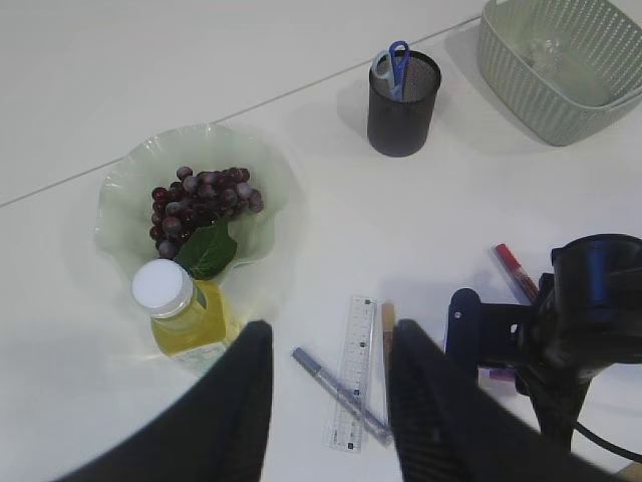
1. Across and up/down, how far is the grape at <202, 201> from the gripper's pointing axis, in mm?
You'd move 136mm left and 97mm down.
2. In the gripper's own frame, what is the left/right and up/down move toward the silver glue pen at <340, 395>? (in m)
It's 0.014m right and 0.268m down.
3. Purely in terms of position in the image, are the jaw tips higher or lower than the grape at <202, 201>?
The jaw tips are lower in the image.
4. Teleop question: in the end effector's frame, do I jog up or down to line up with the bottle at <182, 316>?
You'd move down.
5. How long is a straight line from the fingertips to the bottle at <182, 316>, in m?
0.279m, roughly.
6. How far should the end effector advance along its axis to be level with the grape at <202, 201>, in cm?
Around 41.1cm to go.
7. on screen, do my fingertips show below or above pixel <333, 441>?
The fingertips appear above pixel <333, 441> in the picture.
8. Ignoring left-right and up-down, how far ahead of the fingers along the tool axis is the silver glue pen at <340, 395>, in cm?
That'd be 30.5cm.
